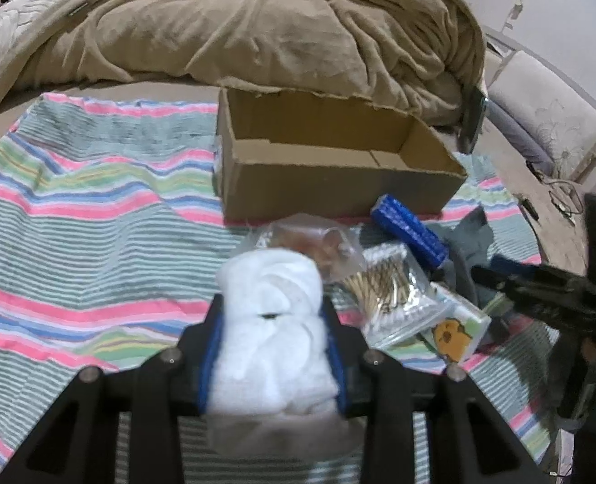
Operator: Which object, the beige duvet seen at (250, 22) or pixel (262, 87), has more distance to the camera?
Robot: pixel (262, 87)
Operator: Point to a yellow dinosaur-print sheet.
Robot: no yellow dinosaur-print sheet visible
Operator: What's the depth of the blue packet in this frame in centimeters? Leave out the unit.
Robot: 20.9
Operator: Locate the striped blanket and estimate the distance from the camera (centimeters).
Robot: (81, 231), 18.4 centimetres
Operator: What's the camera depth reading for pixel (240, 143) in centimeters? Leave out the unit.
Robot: 27.9
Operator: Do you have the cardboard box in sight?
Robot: yes
